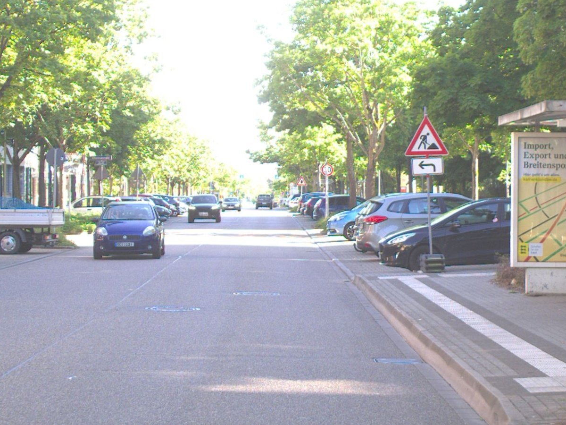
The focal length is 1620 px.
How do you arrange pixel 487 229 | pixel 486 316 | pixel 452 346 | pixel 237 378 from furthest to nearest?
pixel 487 229 → pixel 486 316 → pixel 452 346 → pixel 237 378

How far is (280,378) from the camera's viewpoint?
14.0 m

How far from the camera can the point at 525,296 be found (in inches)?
878

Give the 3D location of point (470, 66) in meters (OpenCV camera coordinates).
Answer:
(4.98, -3.86, 43.00)

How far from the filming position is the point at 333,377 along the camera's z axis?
1434cm

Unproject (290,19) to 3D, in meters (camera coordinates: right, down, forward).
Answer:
(0.32, -8.03, 67.75)

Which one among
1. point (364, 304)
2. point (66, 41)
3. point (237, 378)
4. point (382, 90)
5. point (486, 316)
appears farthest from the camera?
point (382, 90)

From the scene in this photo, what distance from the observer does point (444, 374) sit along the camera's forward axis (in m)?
14.8

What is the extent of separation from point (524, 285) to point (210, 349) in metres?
8.98

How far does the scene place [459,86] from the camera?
4282 cm

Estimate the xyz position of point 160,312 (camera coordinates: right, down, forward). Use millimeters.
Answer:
(-1651, 1338, 21695)

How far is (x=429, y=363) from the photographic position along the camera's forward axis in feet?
52.4

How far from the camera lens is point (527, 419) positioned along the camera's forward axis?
35.1ft

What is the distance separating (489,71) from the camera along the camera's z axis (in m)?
43.3

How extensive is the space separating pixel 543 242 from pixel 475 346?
24.0 feet

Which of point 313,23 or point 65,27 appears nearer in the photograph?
point 65,27

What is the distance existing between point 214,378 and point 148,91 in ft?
193

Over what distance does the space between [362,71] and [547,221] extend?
48920 millimetres

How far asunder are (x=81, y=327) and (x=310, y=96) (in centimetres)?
5436

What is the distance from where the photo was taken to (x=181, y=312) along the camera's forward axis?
21.7 meters

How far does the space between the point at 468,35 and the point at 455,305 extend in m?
25.9

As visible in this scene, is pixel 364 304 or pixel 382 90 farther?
pixel 382 90

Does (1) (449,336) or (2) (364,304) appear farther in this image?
(2) (364,304)
